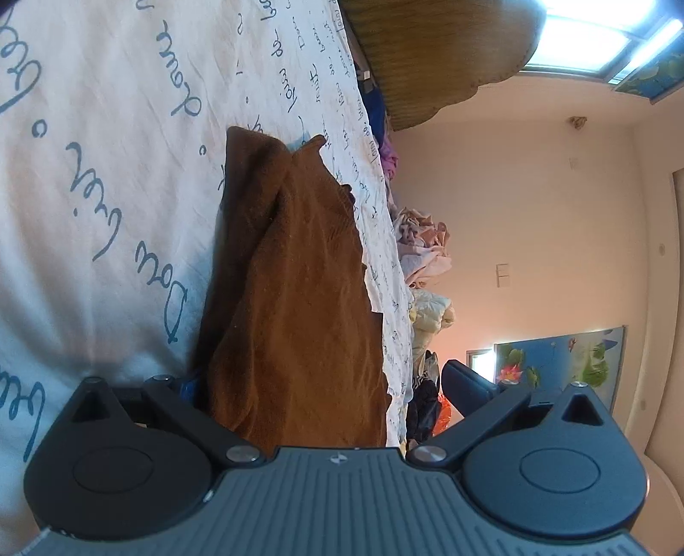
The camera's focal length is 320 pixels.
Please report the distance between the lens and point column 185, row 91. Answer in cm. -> 10.9 centimeters from the camera.
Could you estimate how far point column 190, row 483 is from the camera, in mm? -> About 48 millimeters.
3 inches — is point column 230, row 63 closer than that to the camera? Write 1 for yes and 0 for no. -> 0
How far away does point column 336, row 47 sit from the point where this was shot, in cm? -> Point column 336, row 47 sits about 33.6 centimeters away.
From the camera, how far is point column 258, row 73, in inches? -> I'd estimate 6.9 inches.
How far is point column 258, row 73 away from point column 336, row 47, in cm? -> About 24.5 centimeters, straight-line.
